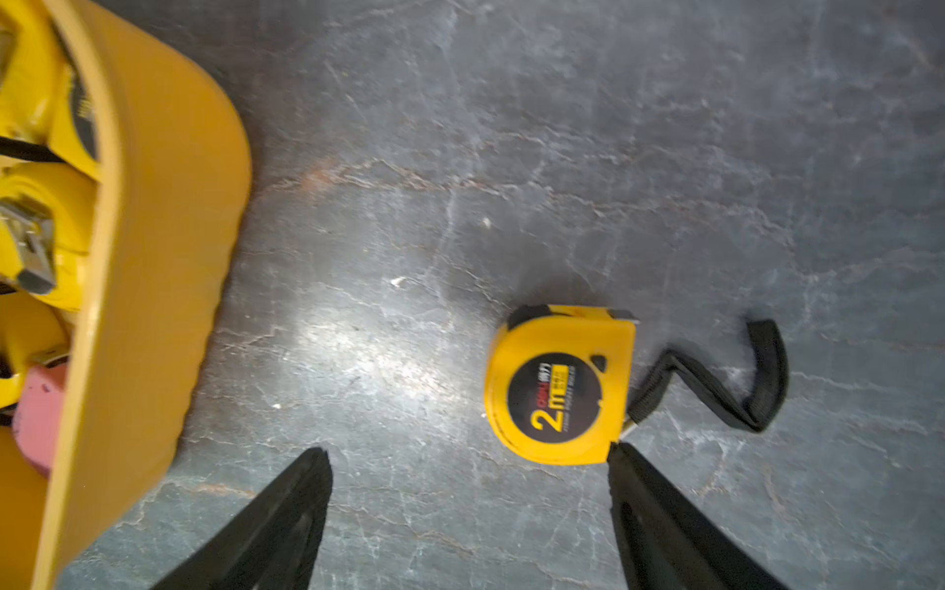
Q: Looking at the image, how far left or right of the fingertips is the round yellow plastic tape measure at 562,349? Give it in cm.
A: Right: 3.5 cm
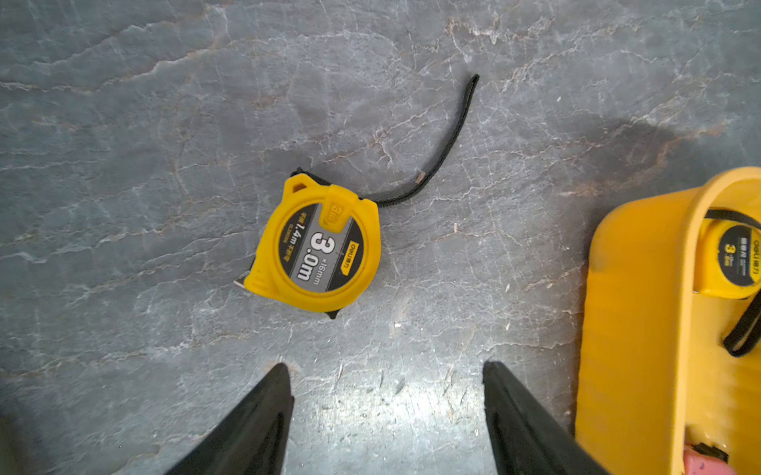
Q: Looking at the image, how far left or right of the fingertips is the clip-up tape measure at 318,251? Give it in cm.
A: Left: 3.2 cm
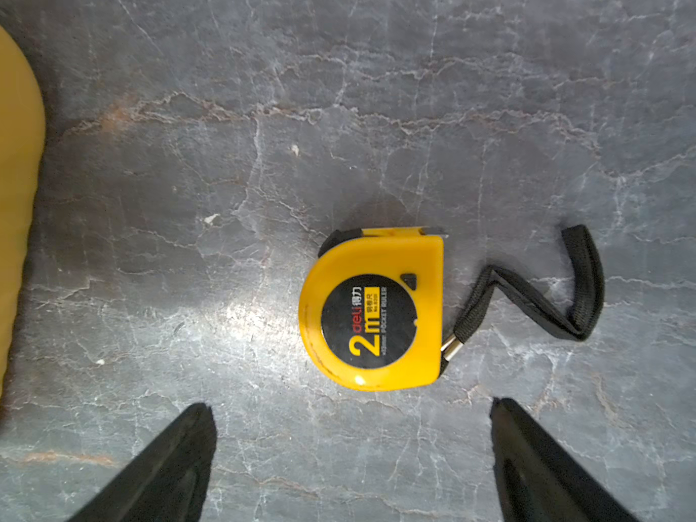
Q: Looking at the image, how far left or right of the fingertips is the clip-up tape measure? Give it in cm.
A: Right: 0.7 cm
